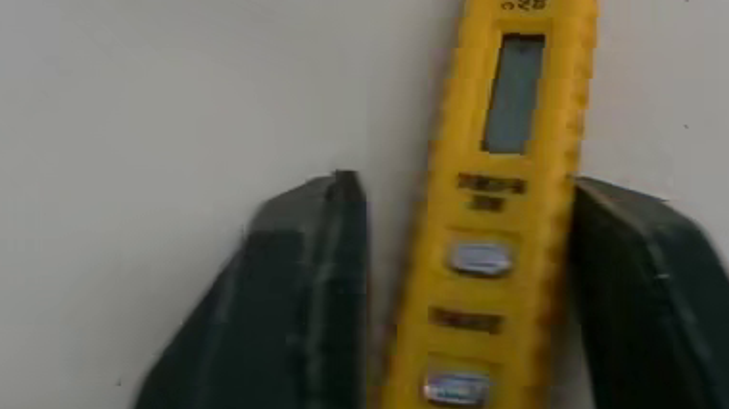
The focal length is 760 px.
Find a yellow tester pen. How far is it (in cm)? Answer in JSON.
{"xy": [469, 377], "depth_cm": 8.2}
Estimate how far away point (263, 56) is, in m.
0.109
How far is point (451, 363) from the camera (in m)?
0.083
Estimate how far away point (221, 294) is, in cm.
6.7
